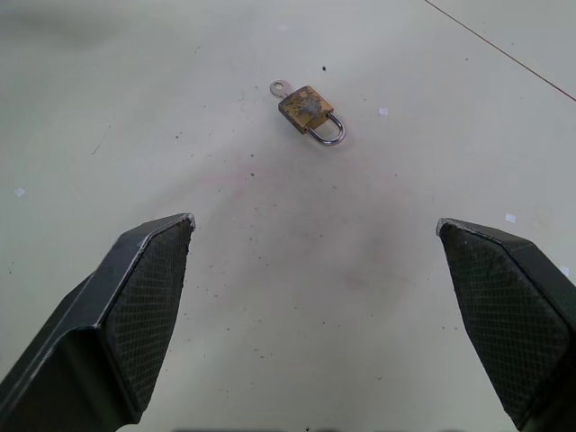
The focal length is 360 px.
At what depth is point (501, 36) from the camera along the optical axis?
237 millimetres

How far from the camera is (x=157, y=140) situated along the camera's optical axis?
0.203m

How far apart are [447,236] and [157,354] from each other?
7.7 cm

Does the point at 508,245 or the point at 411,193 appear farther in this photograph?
the point at 411,193

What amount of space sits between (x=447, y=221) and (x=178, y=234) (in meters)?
0.071

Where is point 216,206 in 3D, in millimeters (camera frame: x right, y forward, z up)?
(-34, 183, 5)

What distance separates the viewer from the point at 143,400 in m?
0.068

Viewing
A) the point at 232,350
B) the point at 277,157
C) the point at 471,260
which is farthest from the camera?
the point at 277,157

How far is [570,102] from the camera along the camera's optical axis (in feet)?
0.693

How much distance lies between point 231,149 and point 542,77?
0.200m

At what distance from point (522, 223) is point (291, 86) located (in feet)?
0.481

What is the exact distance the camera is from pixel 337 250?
0.553 feet

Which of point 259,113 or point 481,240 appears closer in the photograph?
point 481,240

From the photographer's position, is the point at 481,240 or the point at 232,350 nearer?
the point at 481,240

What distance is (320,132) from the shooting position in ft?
0.661

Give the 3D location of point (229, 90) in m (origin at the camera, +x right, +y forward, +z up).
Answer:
(-0.033, 0.218, 0.077)

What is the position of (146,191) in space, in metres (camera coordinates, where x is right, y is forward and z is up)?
(-0.073, 0.189, 0.013)

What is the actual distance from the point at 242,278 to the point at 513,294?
0.115m

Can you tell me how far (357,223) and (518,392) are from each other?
0.112 m

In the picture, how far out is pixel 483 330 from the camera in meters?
0.079

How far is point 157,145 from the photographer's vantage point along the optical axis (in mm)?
202

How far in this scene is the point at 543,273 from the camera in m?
0.067

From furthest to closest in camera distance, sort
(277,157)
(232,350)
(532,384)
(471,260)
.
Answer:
(277,157), (232,350), (471,260), (532,384)
